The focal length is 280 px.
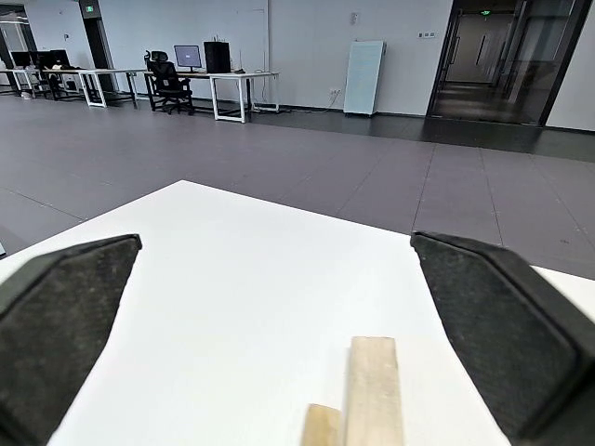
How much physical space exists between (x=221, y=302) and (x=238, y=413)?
5.14 inches

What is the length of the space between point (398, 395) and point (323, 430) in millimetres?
62

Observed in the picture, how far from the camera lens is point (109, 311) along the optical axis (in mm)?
79

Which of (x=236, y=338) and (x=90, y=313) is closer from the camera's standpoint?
(x=90, y=313)

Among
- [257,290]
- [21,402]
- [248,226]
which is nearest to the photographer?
[21,402]

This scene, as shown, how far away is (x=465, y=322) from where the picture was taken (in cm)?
7.1

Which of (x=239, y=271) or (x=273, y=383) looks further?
(x=239, y=271)

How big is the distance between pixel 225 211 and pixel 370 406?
41.4cm

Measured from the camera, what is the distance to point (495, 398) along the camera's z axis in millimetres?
62

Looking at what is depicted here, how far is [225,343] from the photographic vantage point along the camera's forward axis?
274 mm

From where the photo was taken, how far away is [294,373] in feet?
0.805

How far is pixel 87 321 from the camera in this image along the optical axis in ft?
0.234

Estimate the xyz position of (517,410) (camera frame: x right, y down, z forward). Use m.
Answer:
(0.044, 0.035, 0.056)

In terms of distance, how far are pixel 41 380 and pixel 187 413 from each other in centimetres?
19.4

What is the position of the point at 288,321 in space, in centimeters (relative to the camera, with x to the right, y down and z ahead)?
(-0.7, 9.4, 29.9)

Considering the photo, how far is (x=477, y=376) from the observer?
0.068 m

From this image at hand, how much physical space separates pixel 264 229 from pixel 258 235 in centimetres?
2.3

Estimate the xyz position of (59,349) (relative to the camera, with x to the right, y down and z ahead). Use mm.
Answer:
(-52, 26, 62)

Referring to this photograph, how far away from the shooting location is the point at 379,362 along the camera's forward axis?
237mm

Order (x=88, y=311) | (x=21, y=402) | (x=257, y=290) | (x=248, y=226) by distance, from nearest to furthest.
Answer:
(x=21, y=402)
(x=88, y=311)
(x=257, y=290)
(x=248, y=226)

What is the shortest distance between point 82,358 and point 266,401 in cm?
18.8

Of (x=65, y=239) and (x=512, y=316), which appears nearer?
(x=512, y=316)

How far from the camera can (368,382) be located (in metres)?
0.222
